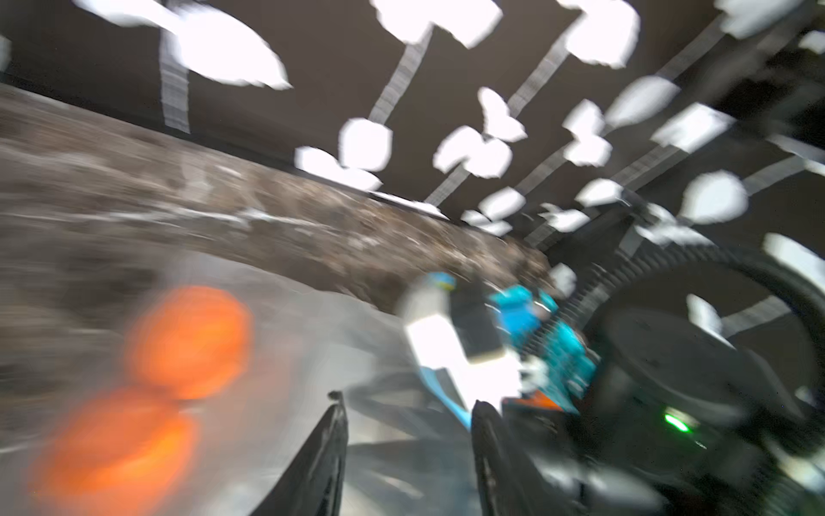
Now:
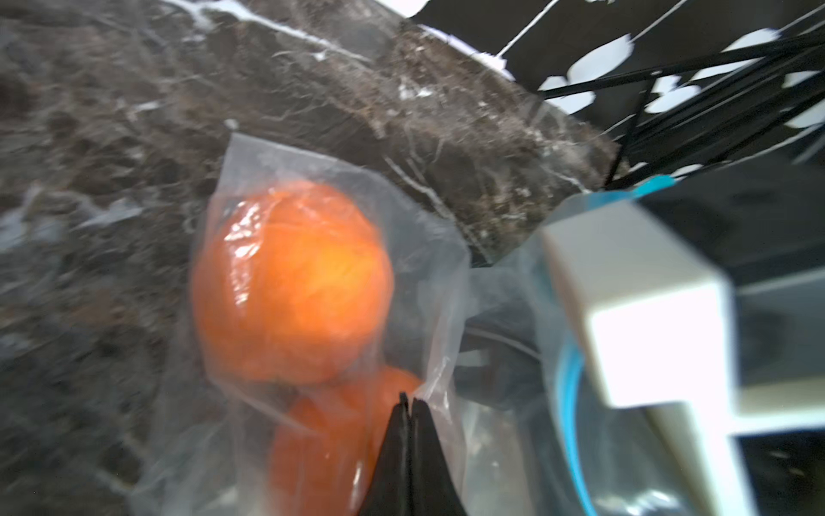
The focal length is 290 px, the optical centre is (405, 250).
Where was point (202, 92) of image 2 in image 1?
[239, 263]
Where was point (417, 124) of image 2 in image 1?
[364, 262]
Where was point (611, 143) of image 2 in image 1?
[536, 255]
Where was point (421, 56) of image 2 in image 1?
[371, 219]
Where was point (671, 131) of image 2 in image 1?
[578, 243]
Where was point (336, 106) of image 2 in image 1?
[310, 258]
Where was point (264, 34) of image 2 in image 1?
[276, 225]
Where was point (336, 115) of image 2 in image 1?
[311, 263]
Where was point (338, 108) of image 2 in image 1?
[311, 259]
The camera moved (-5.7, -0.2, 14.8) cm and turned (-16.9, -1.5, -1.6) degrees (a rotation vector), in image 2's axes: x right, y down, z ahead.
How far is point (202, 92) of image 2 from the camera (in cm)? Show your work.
In image 1: (239, 263)
Lens distortion: small, but non-square pixels can throw off triangulation
Depth by eye ≈ 16.3 cm
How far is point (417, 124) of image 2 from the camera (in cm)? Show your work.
In image 1: (364, 262)
Lens distortion: small, but non-square pixels can throw off triangulation
Depth by eye ≈ 26.3 cm
